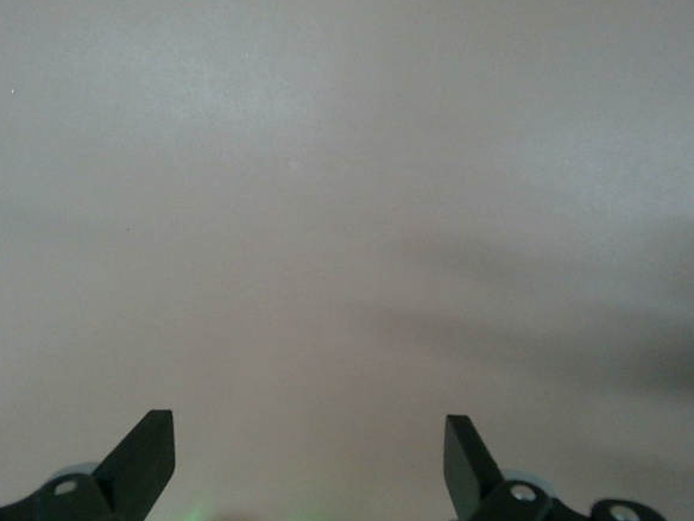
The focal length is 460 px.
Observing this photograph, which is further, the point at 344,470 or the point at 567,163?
the point at 344,470

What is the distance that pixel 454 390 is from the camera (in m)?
0.611

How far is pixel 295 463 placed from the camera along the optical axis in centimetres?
63.9

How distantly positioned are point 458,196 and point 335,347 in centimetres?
24.6

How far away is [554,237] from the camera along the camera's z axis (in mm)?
567

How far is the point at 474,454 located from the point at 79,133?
1.963 ft

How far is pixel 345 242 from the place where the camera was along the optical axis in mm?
574

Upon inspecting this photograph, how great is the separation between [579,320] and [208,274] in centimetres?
47.7

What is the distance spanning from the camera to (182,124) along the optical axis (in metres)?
0.549

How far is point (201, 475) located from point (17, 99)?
545 mm

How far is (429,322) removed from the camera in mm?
593

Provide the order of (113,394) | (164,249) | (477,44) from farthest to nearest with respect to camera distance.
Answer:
(113,394), (164,249), (477,44)

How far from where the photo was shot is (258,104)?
54.3 centimetres

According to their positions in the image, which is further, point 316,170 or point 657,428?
point 657,428

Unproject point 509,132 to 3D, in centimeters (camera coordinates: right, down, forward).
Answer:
(19.0, -15.0, 54.5)

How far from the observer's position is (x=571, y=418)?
61.4 centimetres

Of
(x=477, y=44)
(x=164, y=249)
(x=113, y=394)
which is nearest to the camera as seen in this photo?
(x=477, y=44)

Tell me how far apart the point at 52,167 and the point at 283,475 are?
0.508m

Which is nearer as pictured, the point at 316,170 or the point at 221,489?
the point at 316,170

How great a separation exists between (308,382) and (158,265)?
24.7 centimetres

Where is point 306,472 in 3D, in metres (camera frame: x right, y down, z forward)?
(-0.058, 0.299, 0.641)

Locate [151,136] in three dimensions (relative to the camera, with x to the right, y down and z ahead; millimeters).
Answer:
(-237, -150, 553)

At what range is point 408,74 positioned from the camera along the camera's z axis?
0.534 meters
